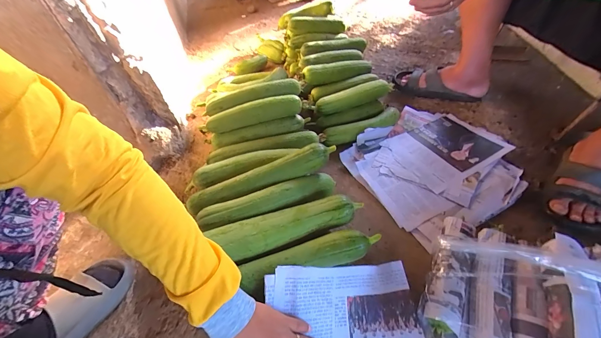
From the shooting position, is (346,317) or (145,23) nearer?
(346,317)

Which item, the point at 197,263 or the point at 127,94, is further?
the point at 127,94

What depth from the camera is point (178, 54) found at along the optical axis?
1.186 metres

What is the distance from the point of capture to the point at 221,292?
310 millimetres

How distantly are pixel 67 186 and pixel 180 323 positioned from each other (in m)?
0.341

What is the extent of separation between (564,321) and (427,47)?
1.055 metres

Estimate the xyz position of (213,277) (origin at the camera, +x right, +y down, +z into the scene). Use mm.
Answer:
(-102, 127, 313)

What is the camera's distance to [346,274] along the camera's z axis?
1.495 feet

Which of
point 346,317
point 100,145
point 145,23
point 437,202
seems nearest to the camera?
point 100,145

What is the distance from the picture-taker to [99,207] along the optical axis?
27.9 cm

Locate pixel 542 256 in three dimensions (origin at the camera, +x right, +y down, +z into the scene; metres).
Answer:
(0.353, 0.128, 0.389)

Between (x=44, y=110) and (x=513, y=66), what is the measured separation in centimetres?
128.9

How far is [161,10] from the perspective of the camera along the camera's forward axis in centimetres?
108.9

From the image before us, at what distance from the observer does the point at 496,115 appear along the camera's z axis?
2.535 feet

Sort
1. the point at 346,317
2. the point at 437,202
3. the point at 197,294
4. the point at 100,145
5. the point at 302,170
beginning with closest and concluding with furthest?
the point at 100,145 < the point at 197,294 < the point at 346,317 < the point at 302,170 < the point at 437,202

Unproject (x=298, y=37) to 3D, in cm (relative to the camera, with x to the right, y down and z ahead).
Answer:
(-0.7, -43.5, 88.5)

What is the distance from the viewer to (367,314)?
449 millimetres

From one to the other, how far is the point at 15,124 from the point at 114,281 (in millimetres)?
409

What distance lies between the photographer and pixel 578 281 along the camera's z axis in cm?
35.9

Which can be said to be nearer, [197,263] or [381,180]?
[197,263]

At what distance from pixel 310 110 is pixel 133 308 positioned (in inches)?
23.28

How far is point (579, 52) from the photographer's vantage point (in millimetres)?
603

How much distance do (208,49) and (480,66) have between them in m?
1.084
